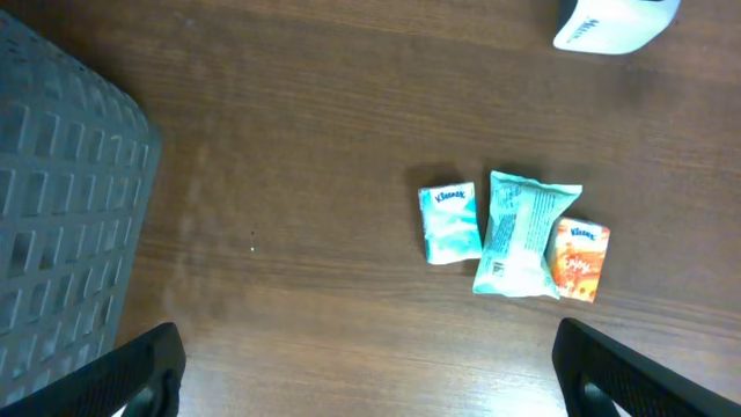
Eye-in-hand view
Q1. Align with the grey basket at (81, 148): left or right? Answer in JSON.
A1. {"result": "left"}

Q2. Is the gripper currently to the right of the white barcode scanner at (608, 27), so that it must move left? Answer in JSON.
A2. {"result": false}

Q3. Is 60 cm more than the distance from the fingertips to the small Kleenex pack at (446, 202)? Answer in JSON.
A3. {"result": true}

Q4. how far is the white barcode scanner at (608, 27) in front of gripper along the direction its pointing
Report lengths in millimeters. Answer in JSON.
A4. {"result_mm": 314}

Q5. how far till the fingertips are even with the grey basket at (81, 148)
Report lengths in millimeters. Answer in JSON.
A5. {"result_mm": 172}

